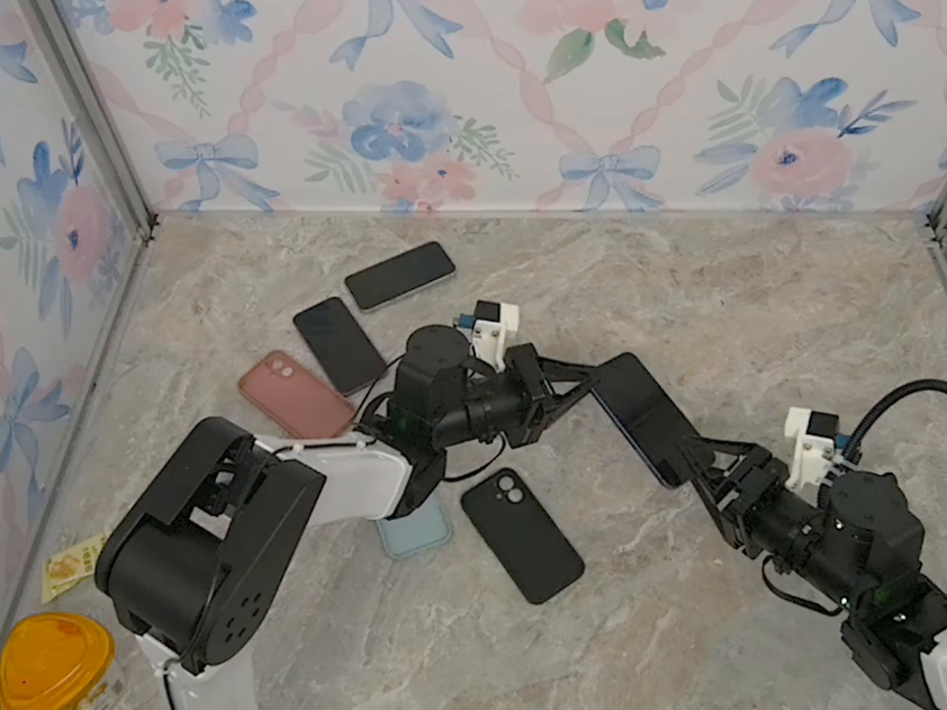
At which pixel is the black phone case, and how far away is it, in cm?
(515, 526), 93.6 cm
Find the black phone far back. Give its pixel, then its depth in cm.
(384, 282), 115.0 cm
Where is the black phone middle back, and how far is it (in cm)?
(348, 356), 108.6 cm
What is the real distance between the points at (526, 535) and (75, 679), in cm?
45.4
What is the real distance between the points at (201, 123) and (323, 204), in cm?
20.4
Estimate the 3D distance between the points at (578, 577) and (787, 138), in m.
0.668
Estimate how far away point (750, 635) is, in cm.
86.4
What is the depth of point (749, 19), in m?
1.028
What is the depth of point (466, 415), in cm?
78.7
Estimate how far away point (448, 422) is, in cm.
77.2
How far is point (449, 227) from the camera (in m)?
1.223
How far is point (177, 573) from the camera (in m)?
0.493
